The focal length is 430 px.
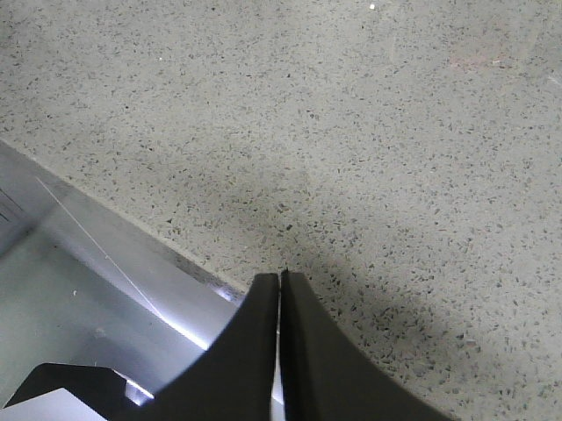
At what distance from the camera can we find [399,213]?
24.8 cm

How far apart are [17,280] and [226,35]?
1.037 m

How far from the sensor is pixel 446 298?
22.3cm

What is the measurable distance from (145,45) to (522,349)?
303 millimetres

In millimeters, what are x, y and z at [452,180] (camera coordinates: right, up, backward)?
(104, 12, -258)

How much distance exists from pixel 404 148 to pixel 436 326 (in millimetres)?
109

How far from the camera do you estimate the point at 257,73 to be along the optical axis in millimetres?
302

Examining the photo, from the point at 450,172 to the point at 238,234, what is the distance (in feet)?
0.432

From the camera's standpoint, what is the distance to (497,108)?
0.284 metres

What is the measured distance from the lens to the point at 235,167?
10.43 inches

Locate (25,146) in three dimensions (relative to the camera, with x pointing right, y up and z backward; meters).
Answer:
(-0.160, 0.034, -0.275)

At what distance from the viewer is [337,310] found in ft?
0.728

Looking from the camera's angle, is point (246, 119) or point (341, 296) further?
point (246, 119)

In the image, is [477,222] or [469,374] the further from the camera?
[477,222]

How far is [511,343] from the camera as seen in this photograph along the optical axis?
0.697ft

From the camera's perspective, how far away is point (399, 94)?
292 millimetres

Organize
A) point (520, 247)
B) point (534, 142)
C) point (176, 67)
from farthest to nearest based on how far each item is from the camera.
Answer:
point (176, 67)
point (534, 142)
point (520, 247)

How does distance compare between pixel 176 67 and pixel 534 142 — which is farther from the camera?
pixel 176 67

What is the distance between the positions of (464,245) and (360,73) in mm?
137

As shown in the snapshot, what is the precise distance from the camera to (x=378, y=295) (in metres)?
0.225

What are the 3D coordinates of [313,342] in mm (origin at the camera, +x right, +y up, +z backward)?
(6, -26, -79)

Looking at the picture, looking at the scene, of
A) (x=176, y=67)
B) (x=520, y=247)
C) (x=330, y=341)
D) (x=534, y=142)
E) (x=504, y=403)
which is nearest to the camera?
(x=330, y=341)

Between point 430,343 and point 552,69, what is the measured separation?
214mm
